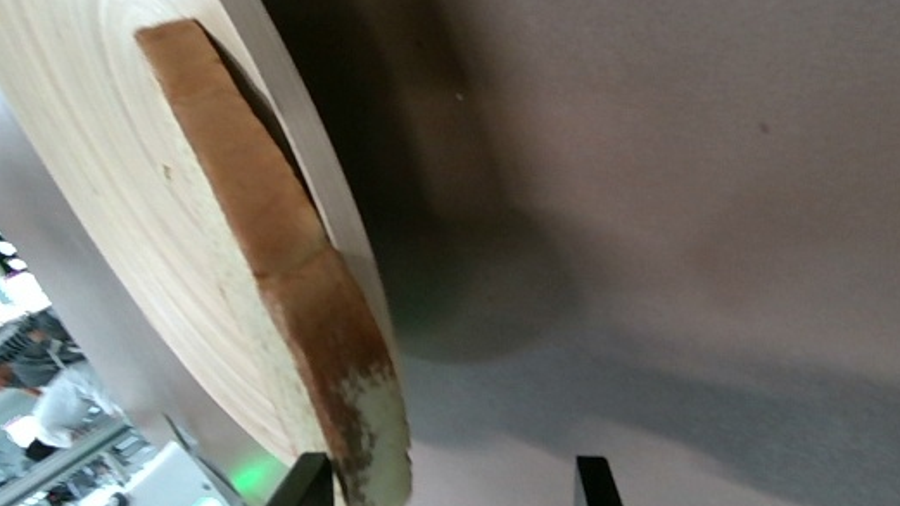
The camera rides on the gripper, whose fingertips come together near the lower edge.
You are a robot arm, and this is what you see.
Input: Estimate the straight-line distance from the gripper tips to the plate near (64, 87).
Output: 0.282 m
